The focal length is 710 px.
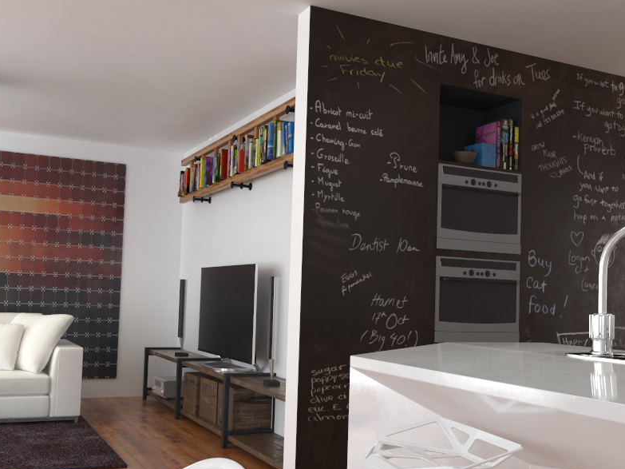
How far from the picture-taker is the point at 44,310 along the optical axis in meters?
6.64

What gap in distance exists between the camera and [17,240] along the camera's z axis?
6.57m

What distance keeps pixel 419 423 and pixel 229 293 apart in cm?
374

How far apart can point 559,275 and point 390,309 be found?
3.94 feet

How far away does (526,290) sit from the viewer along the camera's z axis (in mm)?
4113

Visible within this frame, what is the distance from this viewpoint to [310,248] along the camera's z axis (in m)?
3.50

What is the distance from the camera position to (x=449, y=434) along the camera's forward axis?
1697mm

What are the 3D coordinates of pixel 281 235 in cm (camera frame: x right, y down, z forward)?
(-22, 1, 505)

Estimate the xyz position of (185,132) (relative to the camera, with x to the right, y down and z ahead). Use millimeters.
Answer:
(-1153, -927, 6430)

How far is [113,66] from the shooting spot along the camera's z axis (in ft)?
15.2

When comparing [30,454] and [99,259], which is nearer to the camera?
[30,454]

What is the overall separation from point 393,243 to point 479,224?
0.57m

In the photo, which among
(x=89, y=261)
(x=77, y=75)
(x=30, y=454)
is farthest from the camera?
(x=89, y=261)

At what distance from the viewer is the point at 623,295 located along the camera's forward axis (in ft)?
14.7

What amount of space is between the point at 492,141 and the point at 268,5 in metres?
1.50

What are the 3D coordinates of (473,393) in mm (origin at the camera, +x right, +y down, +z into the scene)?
(382, 377, 1680)

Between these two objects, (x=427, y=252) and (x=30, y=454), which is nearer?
(x=427, y=252)

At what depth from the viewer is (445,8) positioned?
3.59 meters

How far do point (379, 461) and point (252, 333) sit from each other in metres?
3.42

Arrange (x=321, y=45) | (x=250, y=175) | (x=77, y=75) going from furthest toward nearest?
1. (x=250, y=175)
2. (x=77, y=75)
3. (x=321, y=45)

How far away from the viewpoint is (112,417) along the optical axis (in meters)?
5.77

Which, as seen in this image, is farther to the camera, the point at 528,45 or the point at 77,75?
the point at 77,75

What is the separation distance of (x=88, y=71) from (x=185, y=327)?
3.02 meters
